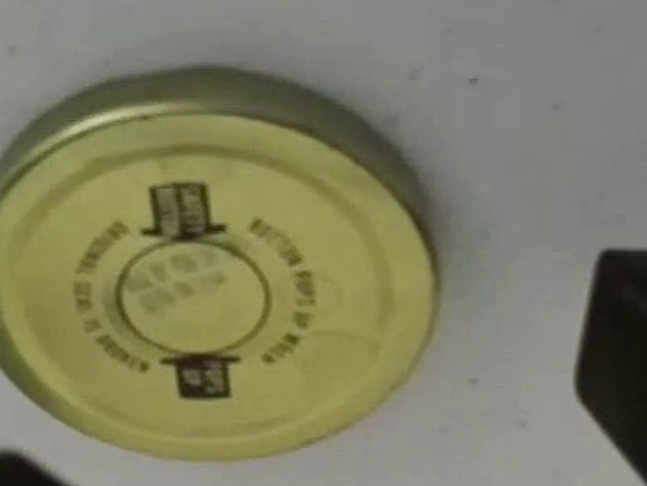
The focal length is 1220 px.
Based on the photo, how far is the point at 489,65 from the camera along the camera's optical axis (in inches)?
6.52

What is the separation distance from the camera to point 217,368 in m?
0.185

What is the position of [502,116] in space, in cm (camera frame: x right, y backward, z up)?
(2.3, -17.1, 1.7)

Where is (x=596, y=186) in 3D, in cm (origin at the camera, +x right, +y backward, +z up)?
(3.6, -17.9, 0.8)

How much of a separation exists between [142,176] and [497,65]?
48 mm

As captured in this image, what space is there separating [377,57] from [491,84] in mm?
15

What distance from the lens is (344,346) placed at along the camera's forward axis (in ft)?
0.602

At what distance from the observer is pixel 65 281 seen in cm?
17.4

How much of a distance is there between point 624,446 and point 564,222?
3.3cm

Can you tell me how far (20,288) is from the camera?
0.174m

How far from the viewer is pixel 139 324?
7.06 inches

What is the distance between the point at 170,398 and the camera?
0.618 feet

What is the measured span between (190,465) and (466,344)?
5.1 cm

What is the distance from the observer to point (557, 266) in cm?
18.8

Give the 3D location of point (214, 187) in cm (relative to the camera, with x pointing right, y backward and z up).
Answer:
(-1.5, -16.5, 0.7)

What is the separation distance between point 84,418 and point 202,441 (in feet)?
0.061

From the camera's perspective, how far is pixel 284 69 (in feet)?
0.538

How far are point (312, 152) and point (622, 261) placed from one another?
40 millimetres
